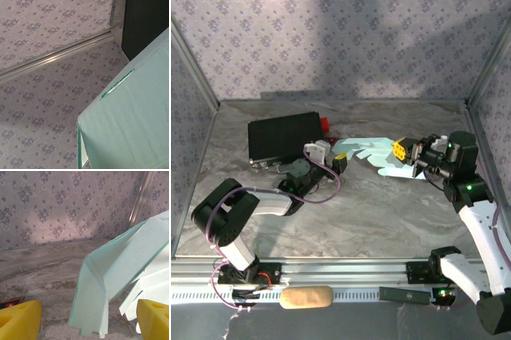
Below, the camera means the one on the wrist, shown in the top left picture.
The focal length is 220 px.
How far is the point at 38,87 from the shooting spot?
923 mm

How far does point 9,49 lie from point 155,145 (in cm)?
81.8

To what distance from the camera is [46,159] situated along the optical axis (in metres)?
0.814

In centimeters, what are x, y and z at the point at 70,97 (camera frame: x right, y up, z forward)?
(-6.0, -5.3, 90.5)

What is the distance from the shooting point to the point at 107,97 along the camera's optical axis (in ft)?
0.329

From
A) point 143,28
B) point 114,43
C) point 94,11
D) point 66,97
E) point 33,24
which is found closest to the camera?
point 143,28

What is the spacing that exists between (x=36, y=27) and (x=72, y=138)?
0.427 m

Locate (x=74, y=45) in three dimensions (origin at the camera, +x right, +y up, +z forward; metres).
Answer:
(-0.043, 0.167, 0.964)

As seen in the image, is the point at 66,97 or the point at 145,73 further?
the point at 66,97

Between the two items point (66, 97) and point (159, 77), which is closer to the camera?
point (159, 77)

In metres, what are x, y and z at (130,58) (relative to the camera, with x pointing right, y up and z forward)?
(0.137, 0.077, 0.673)

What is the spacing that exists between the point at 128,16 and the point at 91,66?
15.49 inches

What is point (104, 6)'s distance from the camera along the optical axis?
0.840 m

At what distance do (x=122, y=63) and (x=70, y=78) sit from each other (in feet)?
0.754

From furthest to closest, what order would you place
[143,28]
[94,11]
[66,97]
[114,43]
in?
[114,43] → [66,97] → [94,11] → [143,28]

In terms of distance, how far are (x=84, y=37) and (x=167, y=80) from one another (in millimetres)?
902

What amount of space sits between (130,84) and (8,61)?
85.8 cm

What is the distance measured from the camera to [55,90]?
91.7 cm

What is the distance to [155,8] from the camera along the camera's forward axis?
1.488 feet

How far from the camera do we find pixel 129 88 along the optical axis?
94 millimetres

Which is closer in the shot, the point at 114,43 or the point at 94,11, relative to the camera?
the point at 94,11

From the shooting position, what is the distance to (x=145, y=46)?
557 mm

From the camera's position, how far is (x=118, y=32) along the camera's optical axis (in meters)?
0.869
